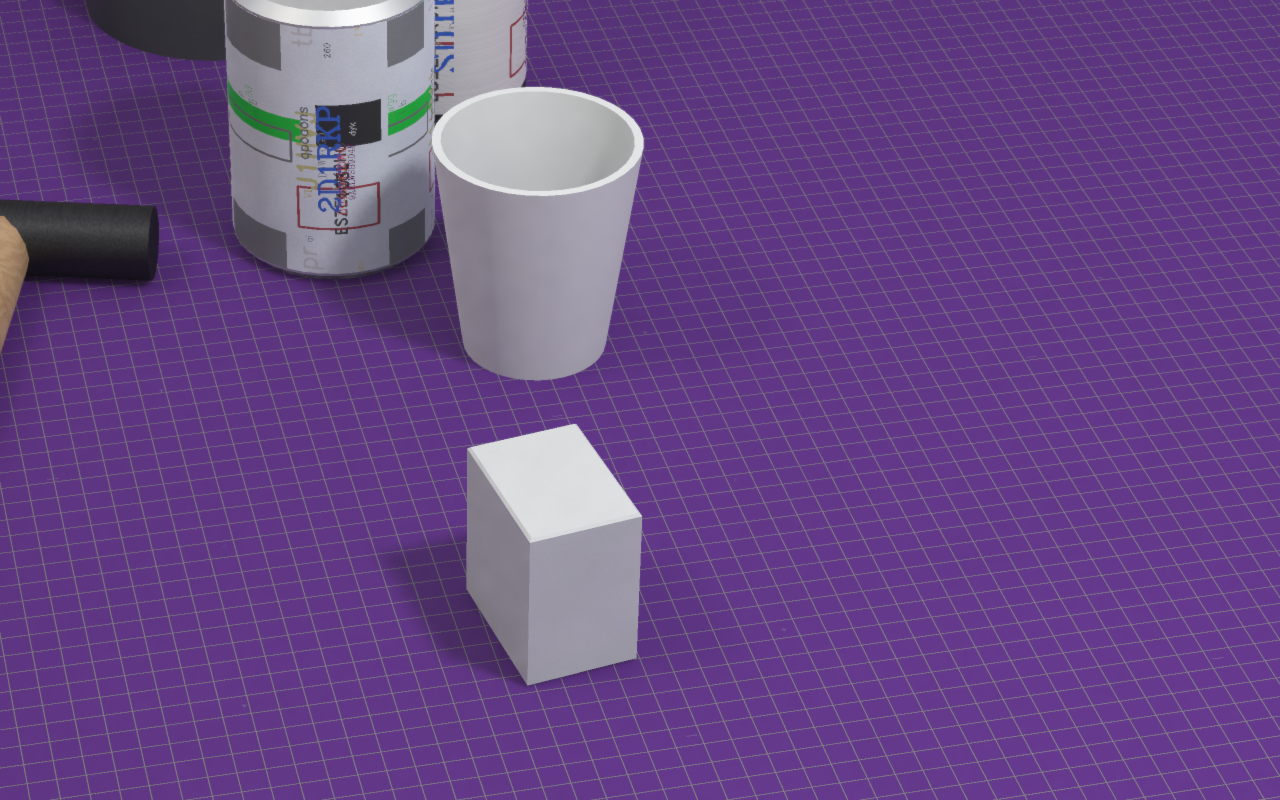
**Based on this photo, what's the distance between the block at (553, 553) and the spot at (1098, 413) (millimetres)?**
246 mm

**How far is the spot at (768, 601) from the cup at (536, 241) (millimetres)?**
151 mm

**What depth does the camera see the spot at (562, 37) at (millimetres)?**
1430 mm

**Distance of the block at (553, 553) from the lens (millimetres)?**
1067 mm

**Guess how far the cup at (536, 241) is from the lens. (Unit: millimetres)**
1187 mm

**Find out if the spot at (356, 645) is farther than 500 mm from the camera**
yep

